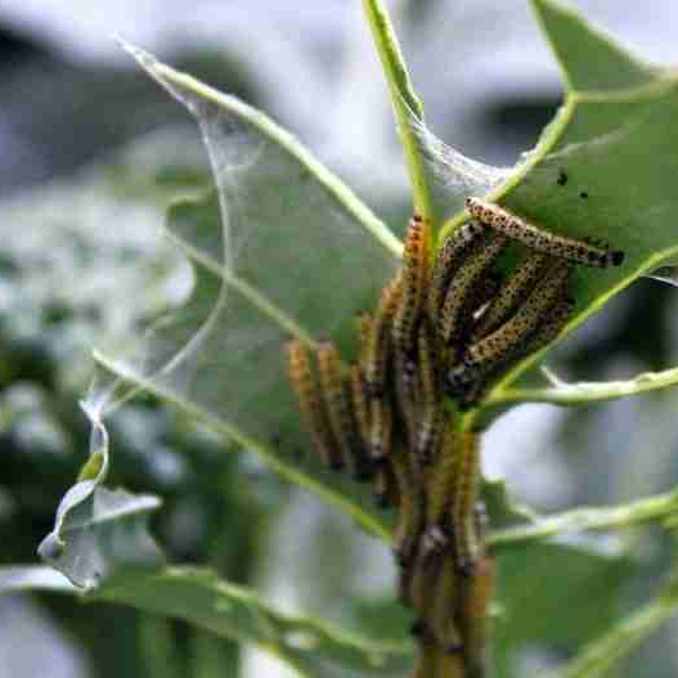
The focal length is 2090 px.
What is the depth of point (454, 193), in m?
0.314
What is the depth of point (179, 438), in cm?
46.2
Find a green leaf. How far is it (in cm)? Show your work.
Location: (263, 286)
Edges: (251, 108), (274, 467)
Apparent size = √((274 − 251)² + (467 − 108)²) = 360 px
True size ≈ 6.1 cm
Distance = focal length × true size ÷ apparent size = 2090 × 6.1 ÷ 360 = 35.4 cm
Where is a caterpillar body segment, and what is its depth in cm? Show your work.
Location: (542, 237)
Edges: (465, 205), (619, 264)
Apparent size = √((619 − 465)² + (264 − 205)²) = 165 px
True size ≈ 2.4 cm
Distance = focal length × true size ÷ apparent size = 2090 × 2.4 ÷ 165 = 30.4 cm
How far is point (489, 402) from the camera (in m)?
0.334
